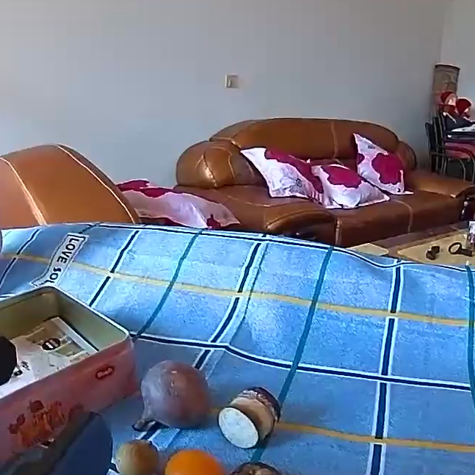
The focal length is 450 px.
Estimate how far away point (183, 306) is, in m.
0.450
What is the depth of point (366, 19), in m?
3.241
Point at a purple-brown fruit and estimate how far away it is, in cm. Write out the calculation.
Pixel: (173, 390)
Edges: (172, 427), (177, 362)
Apparent size = sqrt((177 - 172)^2 + (427 - 362)^2) = 65 px
Actual size: about 4.4 cm
Distance = focal length * actual size / apparent size = 450 * 4.4 / 65 = 30.5 cm
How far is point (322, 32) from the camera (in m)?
3.003
